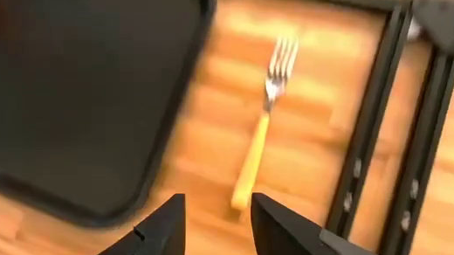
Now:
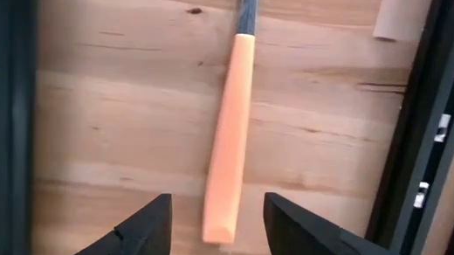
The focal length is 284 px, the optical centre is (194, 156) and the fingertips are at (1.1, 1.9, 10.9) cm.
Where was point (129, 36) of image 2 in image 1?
[217, 106]
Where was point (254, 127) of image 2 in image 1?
[266, 157]
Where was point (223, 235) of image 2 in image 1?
[241, 205]
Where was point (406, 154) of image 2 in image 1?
[341, 183]
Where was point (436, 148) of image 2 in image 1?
[354, 180]
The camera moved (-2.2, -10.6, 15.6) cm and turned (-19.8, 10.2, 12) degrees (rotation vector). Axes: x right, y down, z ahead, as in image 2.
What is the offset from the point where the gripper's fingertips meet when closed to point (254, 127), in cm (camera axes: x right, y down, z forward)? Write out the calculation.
In image 1: (266, 157)
Lens distortion: small
Without the rotation = (266, 157) rotated by (19.8, -10.2, -12) degrees = (205, 46)
Shift in y = 46 - 127 = -81 px
Pixels from centre = 46 - 156 = -110 px
Depth = (focal length * move down - pixels from centre * move ahead) / shift = (284 * (-10.6) - (-110) * 15.6) / (-81) = (-3010.4 - (-1716)) / (-81) = -1294.4 / (-81) = 16.0 cm
Right of the camera = (x - centre x) * depth / focal length = (254 - 194) * 16.0 / 284 = 3.4 cm
Down from the camera = (y - centre y) * depth / focal length = (127 - 156) * 16.0 / 284 = -1.6 cm
Offset = (right, down, depth) - fingertips = (3.4, -1.6, 16.0) - (1.1, 1.9, 10.9) = (2.3, -3.5, 5.1) cm
Would the fingertips close on that exact spot? no
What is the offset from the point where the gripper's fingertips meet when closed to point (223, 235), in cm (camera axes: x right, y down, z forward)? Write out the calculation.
In image 1: (241, 205)
Lens distortion: small
Without the rotation = (241, 205) rotated by (19.8, -10.2, -12) degrees = (189, 101)
Shift in y = 101 - 235 = -134 px
Pixels from centre = 101 - 156 = -55 px
Depth = (focal length * move down - pixels from centre * move ahead) / shift = (284 * (-10.6) - (-55) * 15.6) / (-134) = (-3010.4 - (-858)) / (-134) = -2152.4 / (-134) = 16.1 cm
Right of the camera = (x - centre x) * depth / focal length = (223 - 194) * 16.1 / 284 = 1.6 cm
Down from the camera = (y - centre y) * depth / focal length = (235 - 156) * 16.1 / 284 = 4.5 cm
Offset = (right, down, depth) - fingertips = (1.6, 4.5, 16.1) - (1.1, 1.9, 10.9) = (0.5, 2.6, 5.2) cm
Would the fingertips close on that exact spot? no
